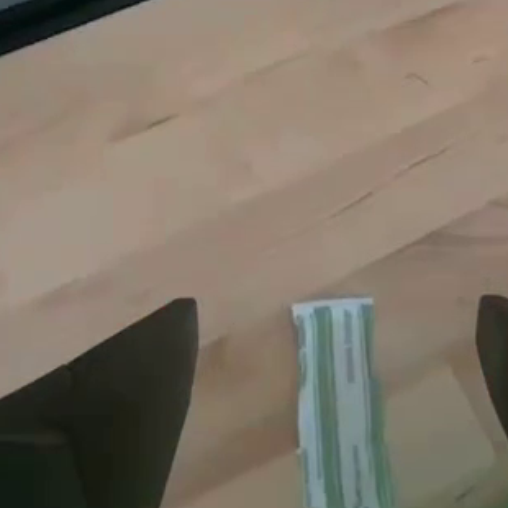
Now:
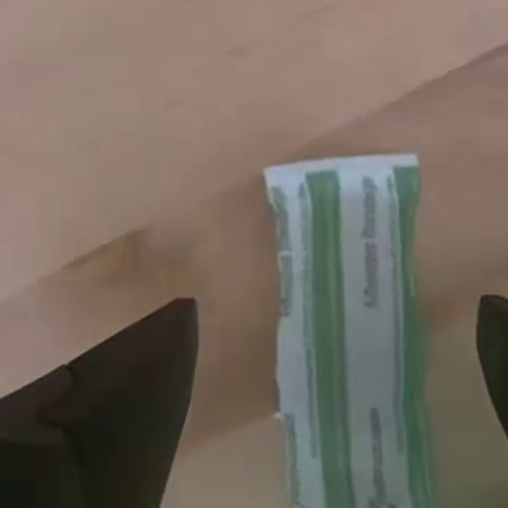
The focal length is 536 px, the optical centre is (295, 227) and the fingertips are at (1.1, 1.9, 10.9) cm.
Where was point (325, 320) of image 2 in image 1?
[325, 391]
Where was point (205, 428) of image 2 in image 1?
[247, 462]
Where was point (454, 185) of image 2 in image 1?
[394, 315]
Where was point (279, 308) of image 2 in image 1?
[299, 382]
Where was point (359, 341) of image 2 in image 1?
[344, 402]
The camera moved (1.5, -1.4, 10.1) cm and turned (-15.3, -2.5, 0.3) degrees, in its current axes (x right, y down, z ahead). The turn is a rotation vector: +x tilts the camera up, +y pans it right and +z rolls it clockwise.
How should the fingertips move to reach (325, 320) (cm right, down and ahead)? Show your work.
In image 1: (325, 391)
Lens distortion: small
With the camera's turn undone = (325, 391) rotated by (15.3, 2.5, -0.3) degrees = (347, 243)
Shift in y = 243 − 320 = -77 px
Pixels from centre = 243 − 227 = 16 px
Depth = (focal length × move down − pixels from centre × move ahead) ÷ shift = (536 × (-1.4) − 16 × 10.1) ÷ (-77) = (-750.4 − 161.6) ÷ (-77) = -912 ÷ (-77) = 11.8 cm
Right of the camera = (x − centre x) × depth ÷ focal length = (325 − 295) × 11.8 ÷ 536 = 0.7 cm
Down from the camera = (y − centre y) × depth ÷ focal length = (320 − 227) × 11.8 ÷ 536 = 2.0 cm
From the fingertips = (right, down, depth) − fingertips = (0.7, 2.0, 11.8) − (1.1, 1.9, 10.9) = (-0.4, 0.1, 0.9) cm
Between the fingers? maybe
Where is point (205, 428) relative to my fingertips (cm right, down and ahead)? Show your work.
In image 1: (247, 462)
Lens distortion: small
With the camera's turn undone = (247, 462) rotated by (15.3, 2.5, -0.3) degrees = (274, 306)
Shift in y = 306 − 428 = -122 px
Pixels from centre = 306 − 227 = 79 px
Depth = (focal length × move down − pixels from centre × move ahead) ÷ shift = (536 × (-1.4) − 79 × 10.1) ÷ (-122) = (-750.4 − 797.9) ÷ (-122) = -1548.3 ÷ (-122) = 12.7 cm
Right of the camera = (x − centre x) × depth ÷ focal length = (205 − 295) × 12.7 ÷ 536 = -2.1 cm
Down from the camera = (y − centre y) × depth ÷ focal length = (428 − 227) × 12.7 ÷ 536 = 4.8 cm
From the fingertips = (right, down, depth) − fingertips = (-2.1, 4.8, 12.7) − (1.1, 1.9, 10.9) = (-3.2, 2.9, 1.8) cm
Between the fingers? no
